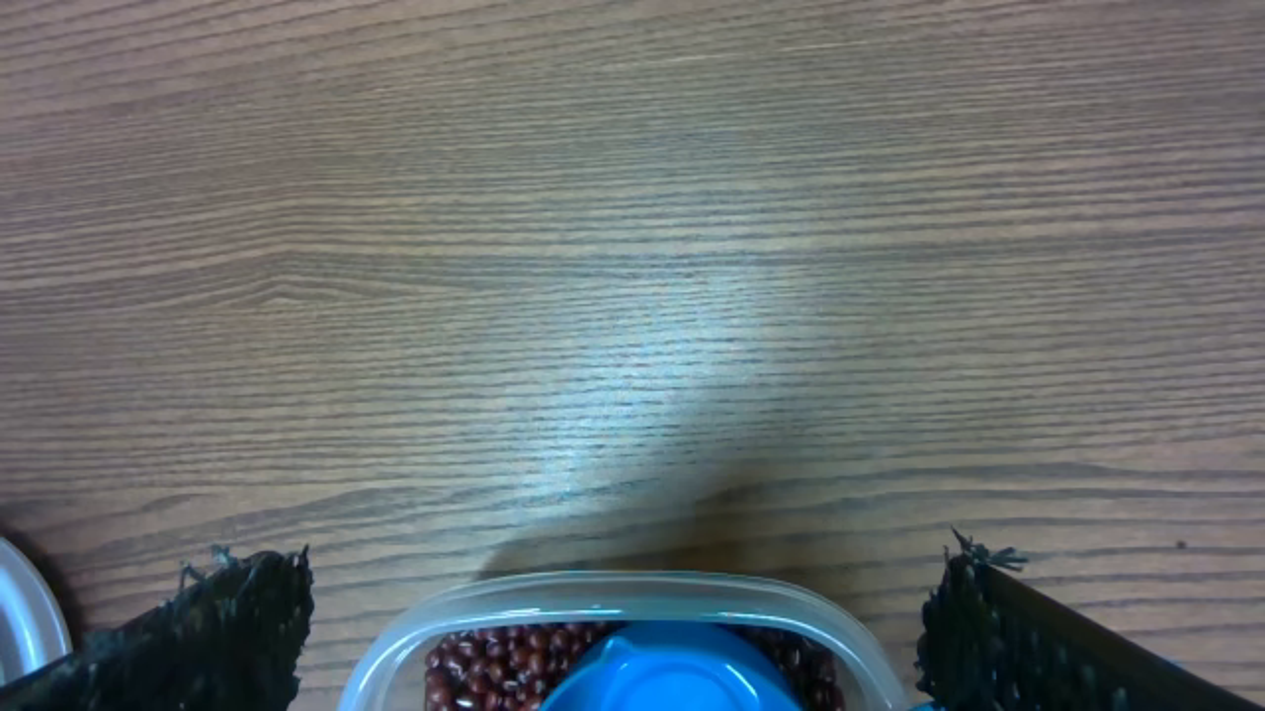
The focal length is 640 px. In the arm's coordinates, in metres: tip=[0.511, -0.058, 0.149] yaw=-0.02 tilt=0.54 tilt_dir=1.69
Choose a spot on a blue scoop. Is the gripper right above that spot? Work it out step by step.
Blue scoop: pixel (665, 664)
Going straight down, the gripper lands at: (662, 485)
Error right in the image ≈ 0.003 m
Error up in the image ≈ -0.038 m
Image right, in the arm's axes = (cos(yaw), sin(yaw)) = (cos(-0.02), sin(-0.02)) = (1.000, -0.020)
Image up, in the arm's axes = (-sin(yaw), cos(yaw)) = (0.020, 1.000)
Move = error right × image right + error up × image up = 0.003 × (1.000, -0.020) + (-0.038) × (0.020, 1.000) = (0.002, -0.038) m
Target = tip + move = (0.511, -0.058) + (0.002, -0.038) = (0.513, -0.096) m
Distance to move = √(0.002² + (-0.038)²) = 0.038 m
Lined up (within 0.02 m)? 0.038 ≥ 0.02, so no
